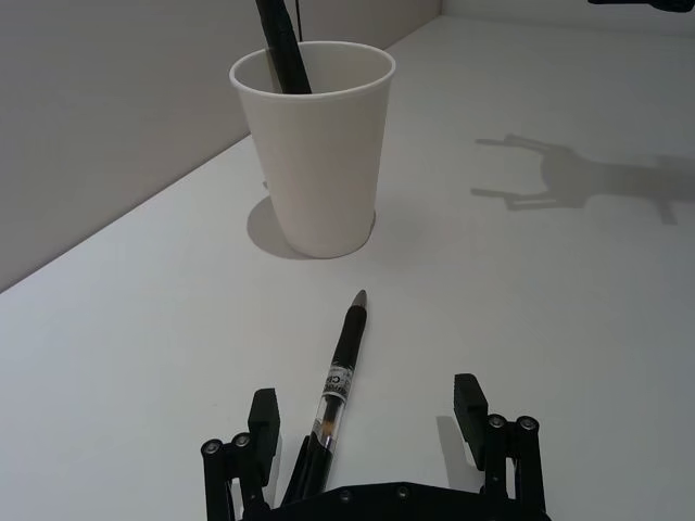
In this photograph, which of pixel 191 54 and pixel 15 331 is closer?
pixel 15 331

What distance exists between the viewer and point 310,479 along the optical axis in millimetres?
175

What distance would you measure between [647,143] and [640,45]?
0.317 metres

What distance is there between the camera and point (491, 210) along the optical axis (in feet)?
1.054

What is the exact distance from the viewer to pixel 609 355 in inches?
8.81

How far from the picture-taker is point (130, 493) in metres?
0.176

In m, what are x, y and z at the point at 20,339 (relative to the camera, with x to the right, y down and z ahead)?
(-0.187, 0.048, 0.240)

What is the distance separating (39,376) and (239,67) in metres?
0.195

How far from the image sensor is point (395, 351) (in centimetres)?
22.9

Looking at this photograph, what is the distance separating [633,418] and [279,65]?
0.852 ft

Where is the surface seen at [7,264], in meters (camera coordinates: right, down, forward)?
(-0.217, 0.006, 0.268)

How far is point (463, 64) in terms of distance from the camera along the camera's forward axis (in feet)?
1.850

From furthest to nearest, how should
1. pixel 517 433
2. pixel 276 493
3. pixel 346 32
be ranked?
pixel 346 32 > pixel 276 493 > pixel 517 433

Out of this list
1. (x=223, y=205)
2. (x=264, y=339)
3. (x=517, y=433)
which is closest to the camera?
(x=517, y=433)

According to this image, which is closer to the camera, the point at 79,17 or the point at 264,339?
the point at 264,339

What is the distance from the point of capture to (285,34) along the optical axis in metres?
0.242

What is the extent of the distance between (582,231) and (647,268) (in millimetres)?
47

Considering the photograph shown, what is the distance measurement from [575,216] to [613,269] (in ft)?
0.186

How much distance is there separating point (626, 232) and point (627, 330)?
93 mm

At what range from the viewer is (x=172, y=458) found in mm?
187

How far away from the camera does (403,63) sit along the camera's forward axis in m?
0.577

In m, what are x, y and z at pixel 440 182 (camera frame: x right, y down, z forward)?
(0.074, -0.059, 0.350)

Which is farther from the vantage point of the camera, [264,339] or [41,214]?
[41,214]
